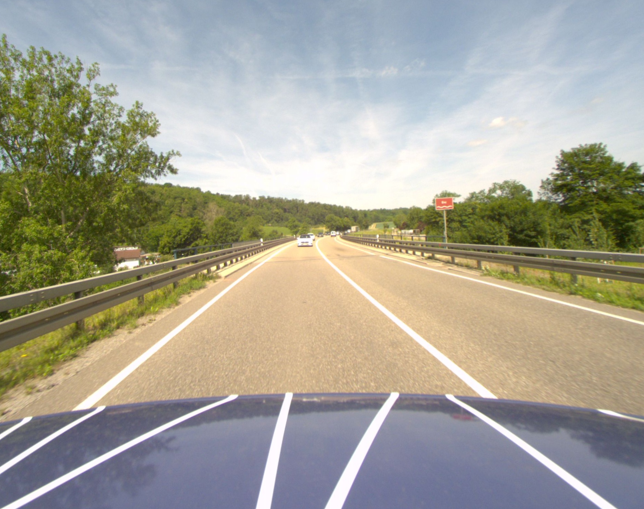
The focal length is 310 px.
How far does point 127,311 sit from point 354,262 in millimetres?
12624

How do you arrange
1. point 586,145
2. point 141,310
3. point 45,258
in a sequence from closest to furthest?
point 141,310 → point 45,258 → point 586,145

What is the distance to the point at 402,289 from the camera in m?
9.13

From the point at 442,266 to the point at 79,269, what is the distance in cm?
2263

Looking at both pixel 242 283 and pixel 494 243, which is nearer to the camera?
pixel 242 283

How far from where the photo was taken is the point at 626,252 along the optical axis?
4660cm

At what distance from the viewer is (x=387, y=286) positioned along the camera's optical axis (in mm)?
9614

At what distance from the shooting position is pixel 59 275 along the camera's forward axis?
18.8 meters

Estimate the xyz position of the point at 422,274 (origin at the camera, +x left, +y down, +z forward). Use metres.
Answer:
(-3.59, 0.71, 12.06)

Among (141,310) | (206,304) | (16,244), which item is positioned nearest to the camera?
(141,310)

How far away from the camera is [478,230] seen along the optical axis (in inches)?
1757

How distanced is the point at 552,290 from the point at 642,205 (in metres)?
53.9

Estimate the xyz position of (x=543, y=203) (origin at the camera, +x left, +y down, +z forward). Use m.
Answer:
(-29.07, -6.91, 44.96)

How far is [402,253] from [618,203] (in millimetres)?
44456

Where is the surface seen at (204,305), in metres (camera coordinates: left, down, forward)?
(2.91, 1.24, 7.40)

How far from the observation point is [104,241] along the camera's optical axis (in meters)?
24.8

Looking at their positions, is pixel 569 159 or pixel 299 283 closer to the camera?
pixel 299 283

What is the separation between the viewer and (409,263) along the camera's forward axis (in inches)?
642

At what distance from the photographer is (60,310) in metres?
4.37

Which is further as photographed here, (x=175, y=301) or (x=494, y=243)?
(x=494, y=243)

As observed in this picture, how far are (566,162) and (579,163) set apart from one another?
1.90 meters

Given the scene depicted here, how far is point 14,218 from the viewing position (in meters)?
19.2

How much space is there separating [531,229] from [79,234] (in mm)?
52064
